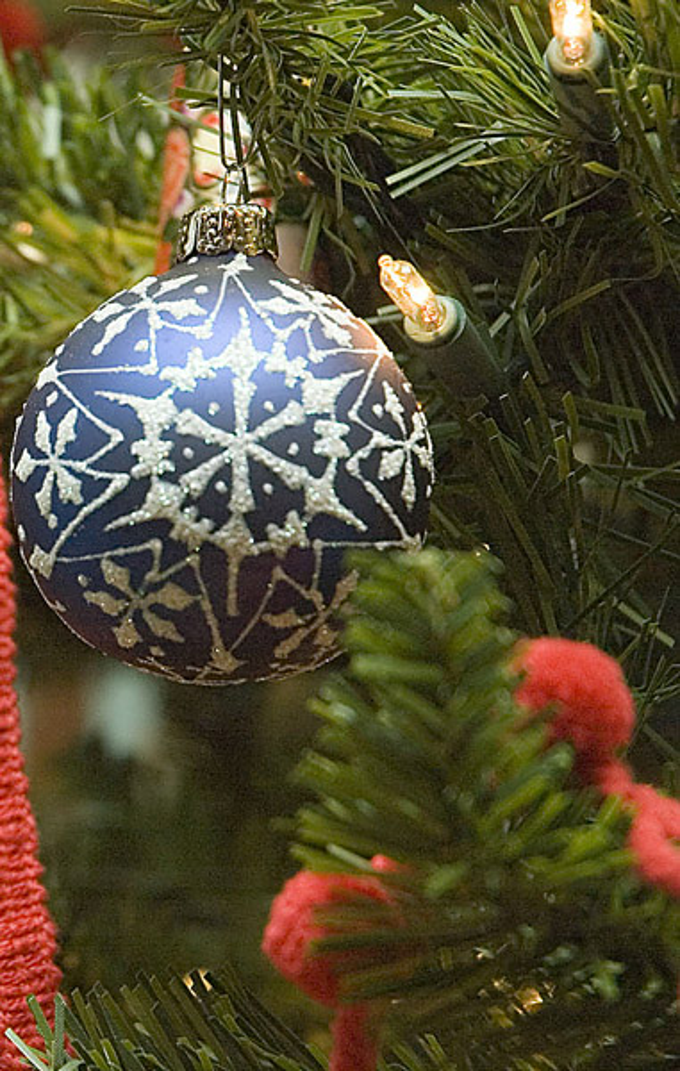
<question>How long is it, the ornament metal cap at (227, 231), in centimetres?</question>
<answer>1.5 centimetres</answer>
<question>Depth reading at the string light bulb at (441, 332), in centimetres?</question>
<answer>31.7 centimetres</answer>
<question>How much is the width of the blue christmas ornament at (216, 466), in centimetres?</question>
<answer>6.9 centimetres</answer>
